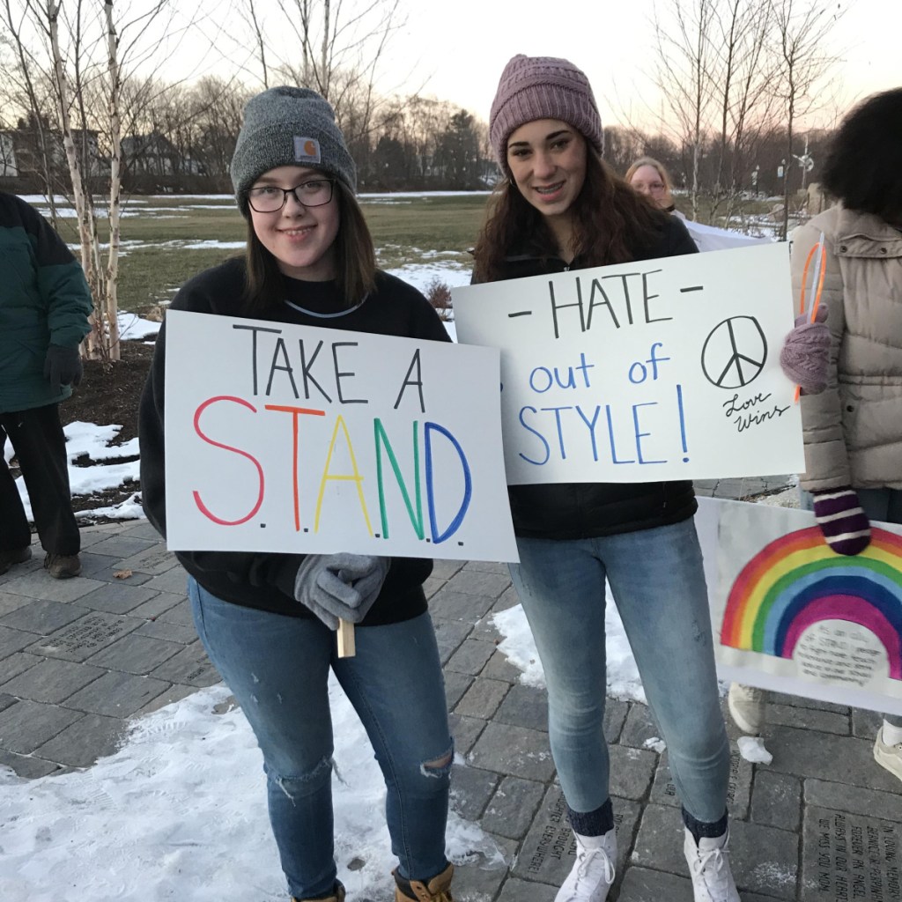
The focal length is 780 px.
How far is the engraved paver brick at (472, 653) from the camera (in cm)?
329.7
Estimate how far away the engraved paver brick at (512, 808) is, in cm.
240.4
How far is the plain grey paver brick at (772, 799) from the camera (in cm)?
237.5
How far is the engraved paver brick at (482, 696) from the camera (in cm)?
297.7
